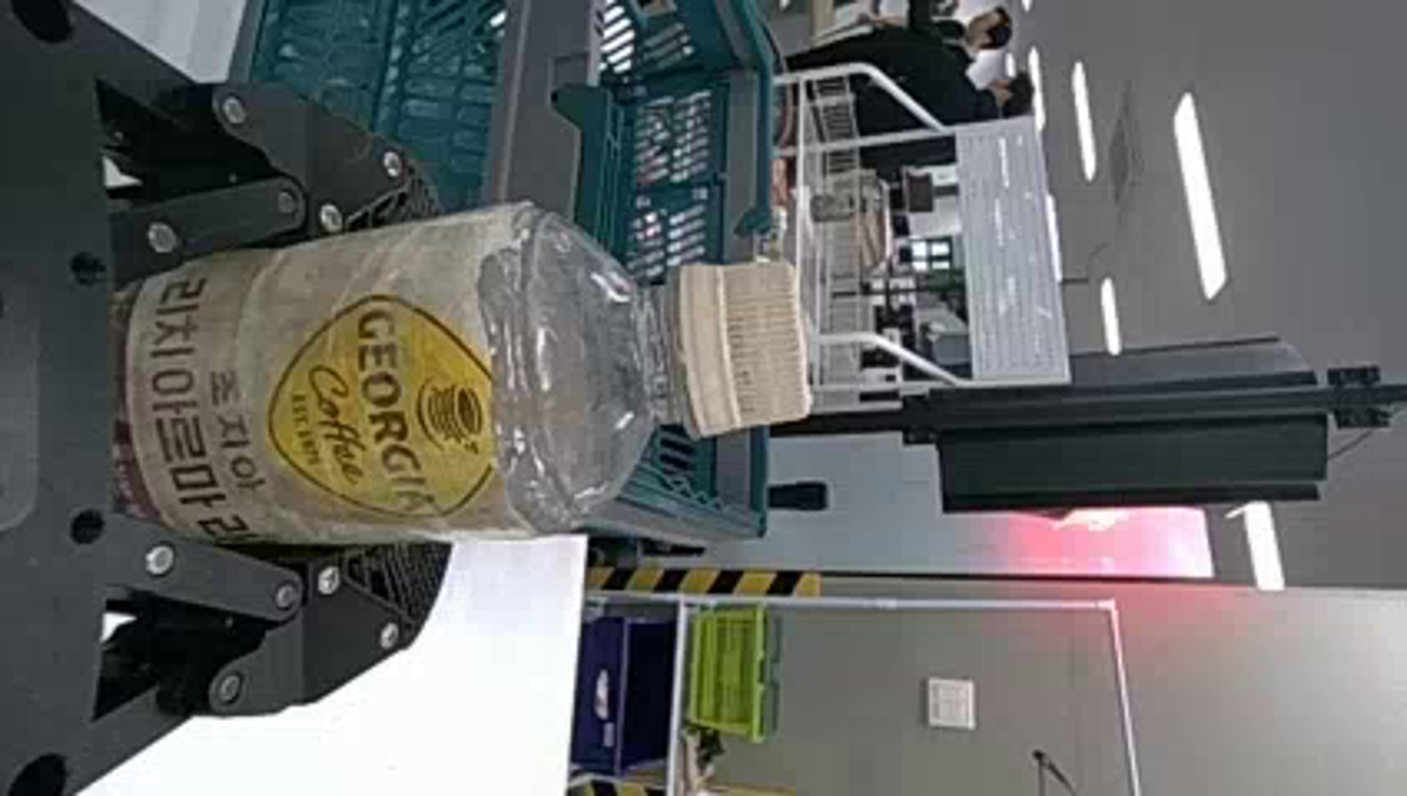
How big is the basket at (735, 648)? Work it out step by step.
Real size ≈ 30.6 cm
Edges: (735, 611), (735, 734)
Size in pixels = 734 − 611 = 123 px
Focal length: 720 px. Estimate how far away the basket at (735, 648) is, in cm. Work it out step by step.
Depth = focal length × real size ÷ size in pixels = 720 × 30.6 ÷ 123 = 179.1 cm
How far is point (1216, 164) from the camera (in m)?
4.084
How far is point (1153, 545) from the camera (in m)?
2.038
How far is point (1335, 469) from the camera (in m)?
2.859
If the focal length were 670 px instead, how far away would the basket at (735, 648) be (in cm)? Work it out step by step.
Depth = focal length × real size ÷ size in pixels = 670 × 30.6 ÷ 123 = 166.7 cm
